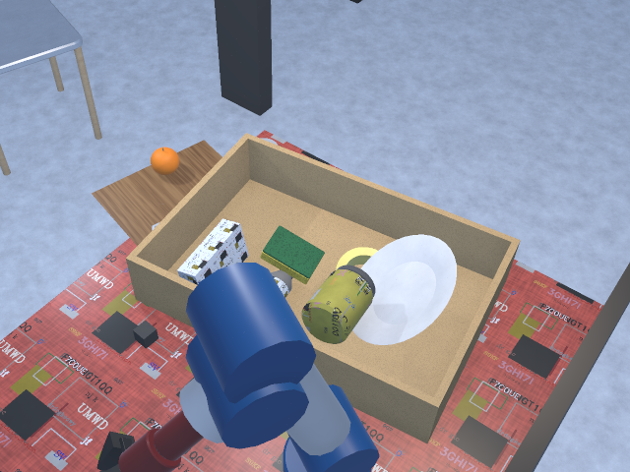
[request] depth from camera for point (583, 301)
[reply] 1.45m
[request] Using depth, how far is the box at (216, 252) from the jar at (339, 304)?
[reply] 0.28m
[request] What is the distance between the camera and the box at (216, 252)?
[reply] 1.38m
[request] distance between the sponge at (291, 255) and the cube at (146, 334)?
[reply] 0.30m
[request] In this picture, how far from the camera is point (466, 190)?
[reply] 2.90m
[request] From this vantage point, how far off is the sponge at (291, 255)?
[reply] 1.40m
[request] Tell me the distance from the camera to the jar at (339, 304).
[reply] 1.22m
